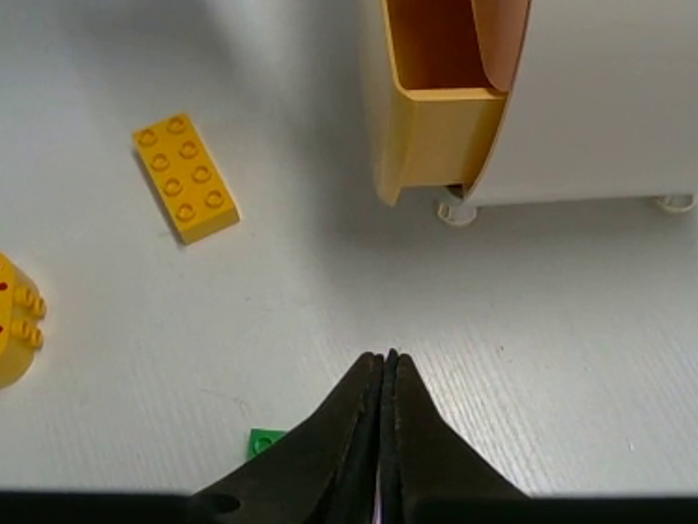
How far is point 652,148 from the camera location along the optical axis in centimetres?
26.0

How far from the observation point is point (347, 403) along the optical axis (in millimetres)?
114

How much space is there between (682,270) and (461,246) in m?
0.126

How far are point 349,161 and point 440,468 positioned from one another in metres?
0.340

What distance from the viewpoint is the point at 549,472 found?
356 mm

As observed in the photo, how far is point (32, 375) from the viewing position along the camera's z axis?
1.221 ft

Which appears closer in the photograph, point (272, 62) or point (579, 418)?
point (579, 418)

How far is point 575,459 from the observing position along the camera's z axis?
35.8 centimetres

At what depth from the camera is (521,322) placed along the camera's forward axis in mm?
384

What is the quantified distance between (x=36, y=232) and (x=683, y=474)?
358 millimetres

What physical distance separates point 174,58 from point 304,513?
0.406 m

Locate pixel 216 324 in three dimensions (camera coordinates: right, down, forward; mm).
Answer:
(-67, 32, 382)

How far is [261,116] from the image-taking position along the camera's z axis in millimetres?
426

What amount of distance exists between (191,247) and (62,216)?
7.1 centimetres

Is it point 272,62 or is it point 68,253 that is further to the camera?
point 272,62

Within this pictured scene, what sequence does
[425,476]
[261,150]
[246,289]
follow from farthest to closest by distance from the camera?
[261,150] → [246,289] → [425,476]

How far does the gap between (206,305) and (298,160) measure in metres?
0.097

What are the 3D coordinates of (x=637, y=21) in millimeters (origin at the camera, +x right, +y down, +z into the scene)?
(86, -72, 215)

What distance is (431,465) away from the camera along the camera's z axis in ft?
0.289

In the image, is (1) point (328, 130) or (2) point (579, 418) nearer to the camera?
(2) point (579, 418)

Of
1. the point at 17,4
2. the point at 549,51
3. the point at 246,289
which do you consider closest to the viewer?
the point at 549,51

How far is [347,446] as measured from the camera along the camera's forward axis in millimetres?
97

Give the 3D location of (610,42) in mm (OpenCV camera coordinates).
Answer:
(80, -68, 220)
